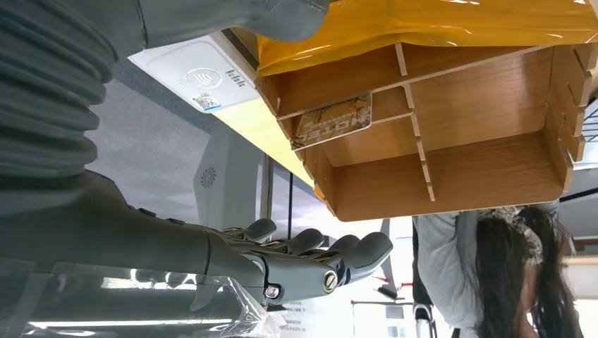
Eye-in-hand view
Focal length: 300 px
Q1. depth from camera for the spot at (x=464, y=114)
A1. 25.8 cm

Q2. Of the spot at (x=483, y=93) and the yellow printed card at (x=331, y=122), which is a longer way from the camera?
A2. The spot at (x=483, y=93)

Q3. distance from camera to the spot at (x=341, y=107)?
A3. 20.9 cm

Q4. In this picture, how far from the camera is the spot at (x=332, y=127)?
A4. 19.7 cm

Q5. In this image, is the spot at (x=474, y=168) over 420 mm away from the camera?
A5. Nope

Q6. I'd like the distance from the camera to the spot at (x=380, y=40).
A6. 18.6 cm

